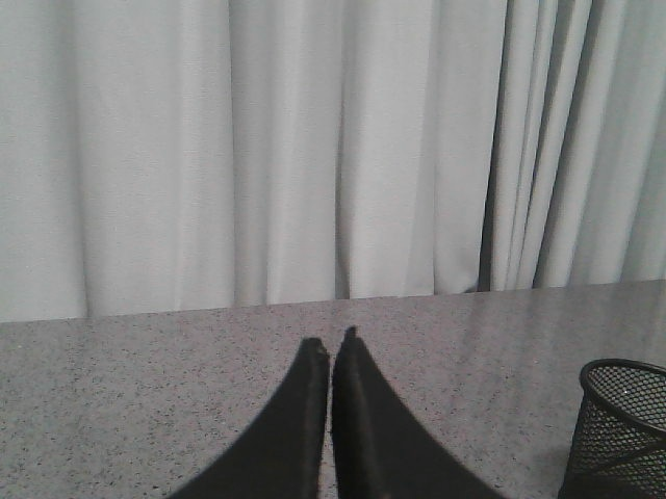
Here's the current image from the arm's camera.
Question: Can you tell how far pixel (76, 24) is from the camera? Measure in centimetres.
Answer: 50.2 centimetres

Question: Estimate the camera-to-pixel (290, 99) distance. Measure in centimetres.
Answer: 57.5 centimetres

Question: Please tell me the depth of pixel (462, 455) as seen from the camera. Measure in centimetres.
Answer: 39.6 centimetres

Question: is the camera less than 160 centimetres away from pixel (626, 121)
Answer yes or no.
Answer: Yes

